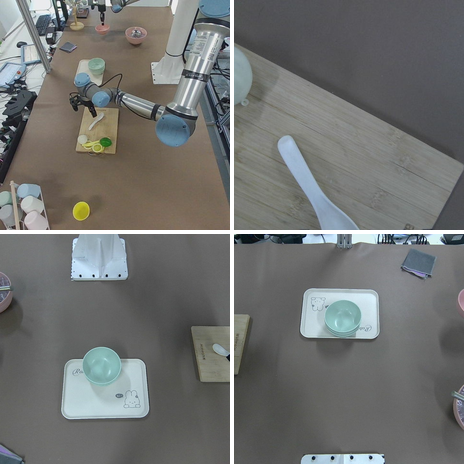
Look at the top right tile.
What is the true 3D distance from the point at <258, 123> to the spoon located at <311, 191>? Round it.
0.08 metres
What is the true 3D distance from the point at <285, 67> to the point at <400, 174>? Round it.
0.17 metres
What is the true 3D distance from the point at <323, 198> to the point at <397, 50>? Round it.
0.17 metres
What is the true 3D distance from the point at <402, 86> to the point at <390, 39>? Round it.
0.05 metres
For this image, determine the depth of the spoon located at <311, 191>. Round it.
0.21 metres
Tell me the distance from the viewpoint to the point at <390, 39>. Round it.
0.24 metres
